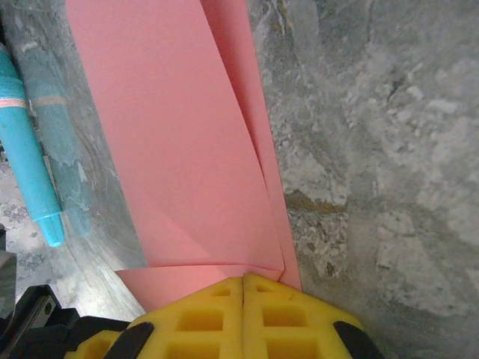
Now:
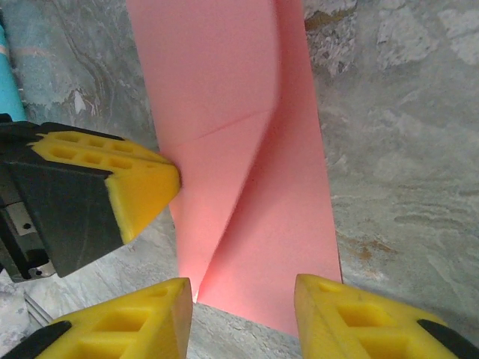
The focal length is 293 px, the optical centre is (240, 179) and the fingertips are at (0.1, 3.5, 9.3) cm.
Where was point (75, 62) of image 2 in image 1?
[75, 135]
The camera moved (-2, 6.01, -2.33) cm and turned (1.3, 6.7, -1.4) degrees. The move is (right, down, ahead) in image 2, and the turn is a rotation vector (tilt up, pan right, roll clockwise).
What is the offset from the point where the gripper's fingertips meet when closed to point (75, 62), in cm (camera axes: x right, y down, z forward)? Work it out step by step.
Same point in image 1: (75, 135)
Lens distortion: small
With the camera's turn undone = (75, 135) rotated by (-1.3, -6.7, 1.4) degrees = (28, 134)
Disparity in y = 134 - 62 = 72 px
Pixels from centre = 134 - 179 = -45 px
Depth = (focal length * move down - pixels from centre * move ahead) / disparity = (293 * 6.01 - (-45) * (-2.33)) / 72 = (1760.93 - 104.85) / 72 = 1656.08 / 72 = 23.0 cm
Right of the camera ~ -13.0 cm
Down from the camera ~ -9.4 cm
From the fingertips = (right, down, depth) - fingertips = (-13.0, -9.4, 23.0) - (0.1, 3.5, 9.3) = (-13.1, -12.9, 13.7) cm
Is that point where the fingertips would close? no
